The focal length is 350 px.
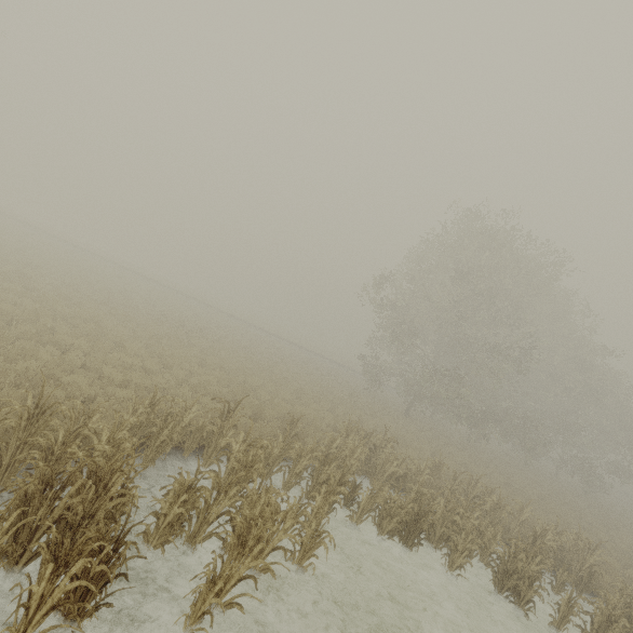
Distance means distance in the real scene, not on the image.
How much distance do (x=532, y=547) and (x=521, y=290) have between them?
763 inches

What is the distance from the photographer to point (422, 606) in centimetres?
849

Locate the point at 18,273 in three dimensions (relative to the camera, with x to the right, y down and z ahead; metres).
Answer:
(-14.86, -2.12, 17.26)

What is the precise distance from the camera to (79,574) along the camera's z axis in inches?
174

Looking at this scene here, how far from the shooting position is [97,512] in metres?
4.90

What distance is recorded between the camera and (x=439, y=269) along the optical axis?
26.8m

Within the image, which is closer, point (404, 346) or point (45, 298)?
point (45, 298)

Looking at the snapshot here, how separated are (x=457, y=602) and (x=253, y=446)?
686cm

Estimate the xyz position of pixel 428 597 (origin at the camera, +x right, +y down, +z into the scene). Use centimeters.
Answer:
(286, 721, 886)

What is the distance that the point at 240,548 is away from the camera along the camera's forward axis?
5113mm

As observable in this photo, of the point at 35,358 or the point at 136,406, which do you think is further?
the point at 35,358

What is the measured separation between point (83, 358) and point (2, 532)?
8.53 m

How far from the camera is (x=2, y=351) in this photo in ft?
29.5

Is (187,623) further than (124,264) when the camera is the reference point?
No

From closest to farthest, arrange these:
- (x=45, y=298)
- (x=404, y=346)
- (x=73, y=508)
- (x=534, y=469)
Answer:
(x=73, y=508) < (x=45, y=298) < (x=404, y=346) < (x=534, y=469)

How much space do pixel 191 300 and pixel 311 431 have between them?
97.9 ft

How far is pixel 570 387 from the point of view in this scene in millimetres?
27838

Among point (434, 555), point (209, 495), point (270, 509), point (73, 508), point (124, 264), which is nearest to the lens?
point (73, 508)

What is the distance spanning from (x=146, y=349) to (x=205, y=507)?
36.0 ft

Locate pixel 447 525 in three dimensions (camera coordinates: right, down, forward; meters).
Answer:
(3.94, 6.28, 10.39)
